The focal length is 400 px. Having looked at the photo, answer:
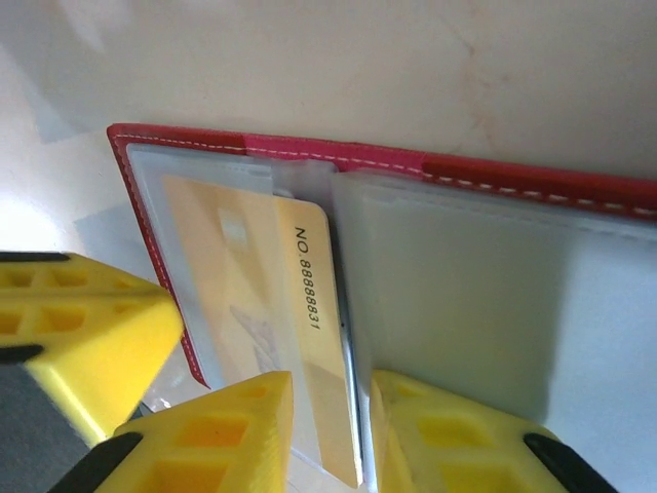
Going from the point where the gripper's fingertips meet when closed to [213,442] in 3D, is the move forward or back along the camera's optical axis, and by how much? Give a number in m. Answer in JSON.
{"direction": "back", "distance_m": 0.021}

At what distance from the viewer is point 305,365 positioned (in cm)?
10.3

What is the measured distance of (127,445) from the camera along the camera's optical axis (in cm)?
6.0

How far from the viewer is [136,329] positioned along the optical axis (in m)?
0.108

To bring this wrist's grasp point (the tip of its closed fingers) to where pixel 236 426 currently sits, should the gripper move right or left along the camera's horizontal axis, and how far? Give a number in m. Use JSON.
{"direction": "left", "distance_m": 0.017}

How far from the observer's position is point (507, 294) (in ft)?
0.206

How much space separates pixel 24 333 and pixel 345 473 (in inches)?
3.74

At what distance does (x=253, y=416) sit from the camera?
0.069 metres

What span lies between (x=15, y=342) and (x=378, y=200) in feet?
0.287

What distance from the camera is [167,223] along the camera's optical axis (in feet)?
0.383

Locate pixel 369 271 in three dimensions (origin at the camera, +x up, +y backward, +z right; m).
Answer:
(-0.005, -0.076, 0.008)

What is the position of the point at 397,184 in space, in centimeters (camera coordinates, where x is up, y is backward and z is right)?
(1.0, -6.7, 1.2)

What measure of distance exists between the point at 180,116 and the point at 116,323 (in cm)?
5.6

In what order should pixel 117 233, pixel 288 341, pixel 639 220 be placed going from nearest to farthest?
pixel 639 220, pixel 288 341, pixel 117 233

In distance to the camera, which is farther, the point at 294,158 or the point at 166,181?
the point at 166,181

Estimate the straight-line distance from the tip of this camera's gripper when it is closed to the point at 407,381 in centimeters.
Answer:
2.0

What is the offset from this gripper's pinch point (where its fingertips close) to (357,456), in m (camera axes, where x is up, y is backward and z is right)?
(-0.025, -0.018, 0.007)

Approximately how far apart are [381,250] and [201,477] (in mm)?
46

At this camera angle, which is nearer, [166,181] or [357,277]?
[357,277]

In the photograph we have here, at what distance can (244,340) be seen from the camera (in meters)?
0.118

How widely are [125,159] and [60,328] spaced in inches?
1.98

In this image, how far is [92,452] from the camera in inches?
2.30

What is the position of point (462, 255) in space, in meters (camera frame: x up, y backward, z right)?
(-0.001, -0.065, 0.022)

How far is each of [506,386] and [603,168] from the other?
0.041m

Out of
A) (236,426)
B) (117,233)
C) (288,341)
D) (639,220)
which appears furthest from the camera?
(117,233)

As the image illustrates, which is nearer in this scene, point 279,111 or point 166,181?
point 279,111

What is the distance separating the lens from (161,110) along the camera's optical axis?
0.106 m
